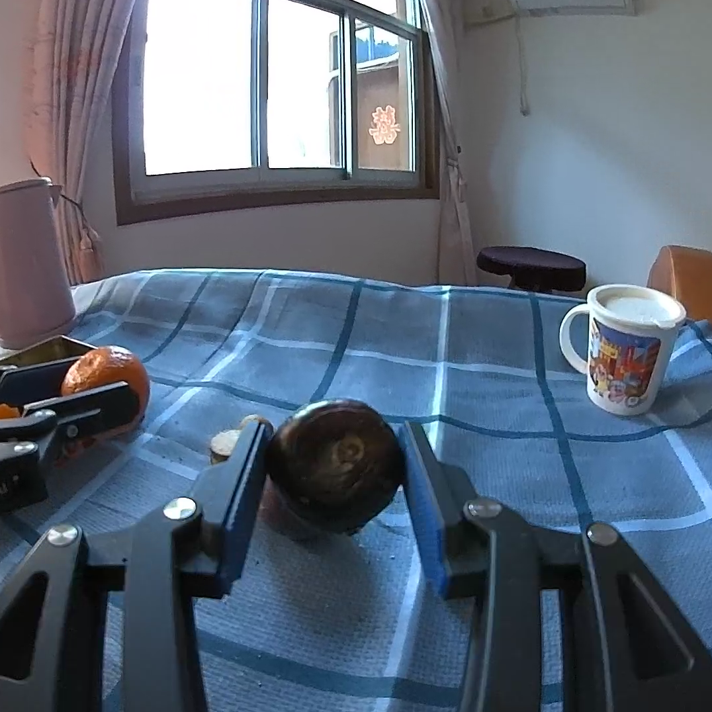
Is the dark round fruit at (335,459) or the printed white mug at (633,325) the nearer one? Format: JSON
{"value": "dark round fruit"}
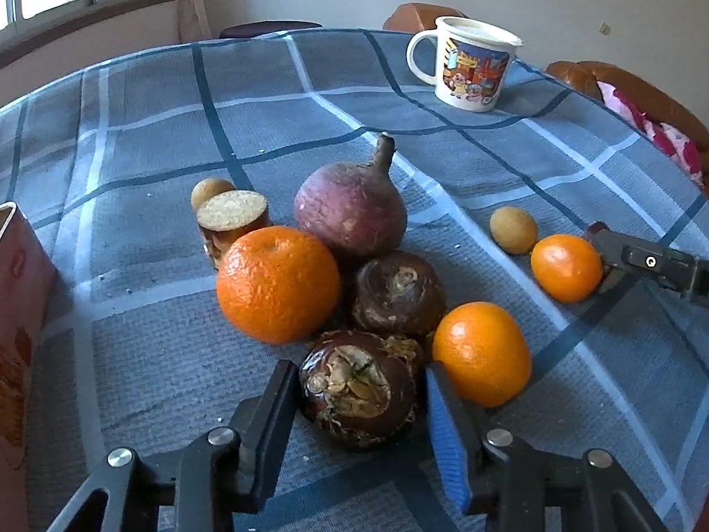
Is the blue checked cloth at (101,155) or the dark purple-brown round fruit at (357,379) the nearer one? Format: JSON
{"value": "dark purple-brown round fruit"}
